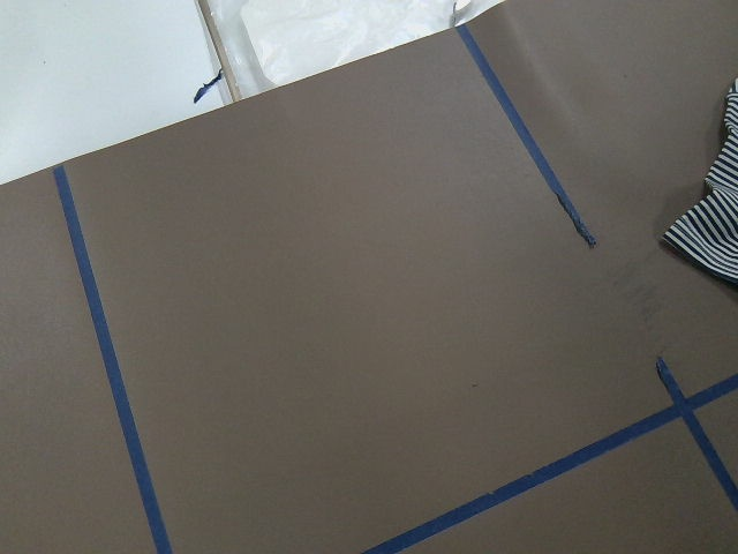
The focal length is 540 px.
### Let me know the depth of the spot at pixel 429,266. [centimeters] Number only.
45.4

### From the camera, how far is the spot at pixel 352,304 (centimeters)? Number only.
44.4

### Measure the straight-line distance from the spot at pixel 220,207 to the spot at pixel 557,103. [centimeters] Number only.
32.5

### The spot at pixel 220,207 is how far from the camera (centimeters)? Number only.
47.0

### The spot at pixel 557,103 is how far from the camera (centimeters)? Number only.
50.4

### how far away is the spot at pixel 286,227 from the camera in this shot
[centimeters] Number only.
46.4

